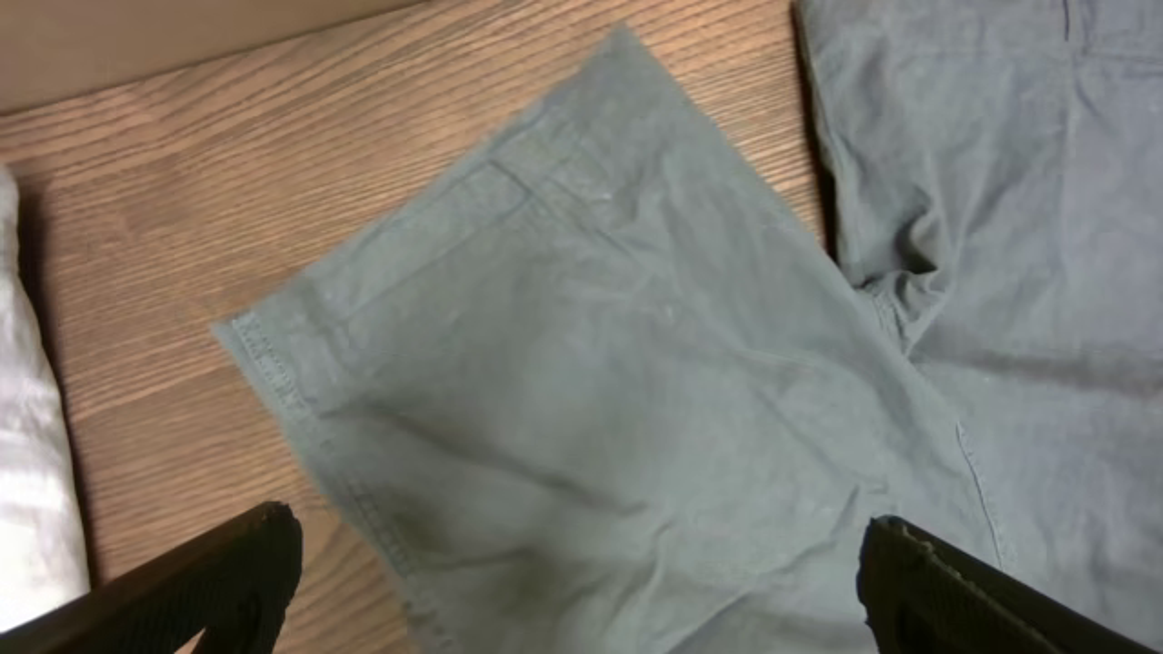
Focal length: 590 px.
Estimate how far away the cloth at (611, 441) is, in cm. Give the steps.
Real size ≈ 29.4 cm
Edge pixels: (405, 594), (839, 272)
Size in pixels = √((839 - 405)² + (594 - 272)²) = 540 px
Distance from the camera = focal length · real size / size in pixels = 590 · 29.4 / 540 = 32.1 cm
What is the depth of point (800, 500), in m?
0.323
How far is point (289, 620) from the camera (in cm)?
30.6
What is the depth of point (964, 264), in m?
0.336
